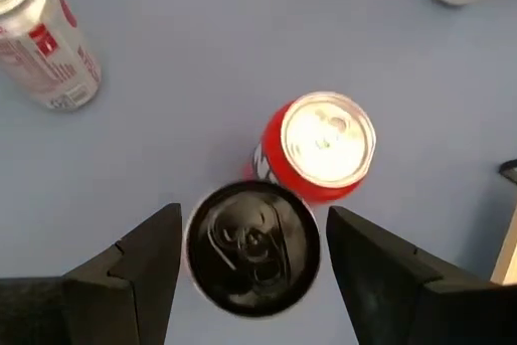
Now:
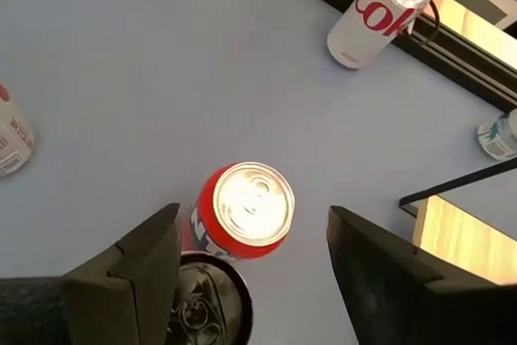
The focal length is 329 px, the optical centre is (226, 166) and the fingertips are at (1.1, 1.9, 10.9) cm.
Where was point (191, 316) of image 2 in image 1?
[250, 248]
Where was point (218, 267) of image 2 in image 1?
[284, 198]
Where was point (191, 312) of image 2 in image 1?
[250, 245]
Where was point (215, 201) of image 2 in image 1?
[283, 136]
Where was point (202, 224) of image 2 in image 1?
[266, 161]
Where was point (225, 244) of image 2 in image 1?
[292, 184]
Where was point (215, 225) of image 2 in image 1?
[282, 162]
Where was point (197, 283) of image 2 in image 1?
[260, 212]
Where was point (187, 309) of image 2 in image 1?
[246, 239]
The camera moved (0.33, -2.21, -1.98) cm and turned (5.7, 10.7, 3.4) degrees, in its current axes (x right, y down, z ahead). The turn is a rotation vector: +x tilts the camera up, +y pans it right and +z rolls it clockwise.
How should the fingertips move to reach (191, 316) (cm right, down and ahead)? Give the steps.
In image 1: (250, 248)
Lens distortion: small
Corrected for the turn = (250, 248) rotated by (-5.7, -10.7, -3.4) degrees = (194, 284)
Shift in y = 284 - 316 = -32 px
Pixels from centre = 284 - 166 = 118 px
Depth = (focal length × move down - pixels from centre × move ahead) / shift = (329 × (-2.21) - 118 × (-1.98)) / (-32) = (-727.09 - (-233.64)) / (-32) = -493.45 / (-32) = 15.4 cm
Right of the camera = (x - centre x) × depth / focal length = (191 - 226) × 15.4 / 329 = -1.6 cm
Down from the camera = (y - centre y) × depth / focal length = (316 - 166) × 15.4 / 329 = 7.0 cm
Offset = (right, down, depth) - fingertips = (-1.6, 7.0, 15.4) - (1.1, 1.9, 10.9) = (-2.7, 5.1, 4.5) cm
Between the fingers? no
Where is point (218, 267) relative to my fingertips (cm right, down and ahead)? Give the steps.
In image 1: (284, 198)
Lens distortion: small
Corrected for the turn = (284, 198) rotated by (-5.7, -10.7, -3.4) degrees = (225, 229)
Shift in y = 229 - 267 = -38 px
Pixels from centre = 229 - 166 = 63 px
Depth = (focal length × move down - pixels from centre × move ahead) / shift = (329 × (-2.21) - 63 × (-1.98)) / (-38) = (-727.09 - (-124.74)) / (-38) = -602.35 / (-38) = 15.9 cm
Right of the camera = (x - centre x) × depth / focal length = (218 - 226) × 15.9 / 329 = -0.4 cm
Down from the camera = (y - centre y) × depth / focal length = (267 - 166) × 15.9 / 329 = 4.9 cm
Offset = (right, down, depth) - fingertips = (-0.4, 4.9, 15.9) - (1.1, 1.9, 10.9) = (-1.5, 3.0, 5.0) cm
Between the fingers? no
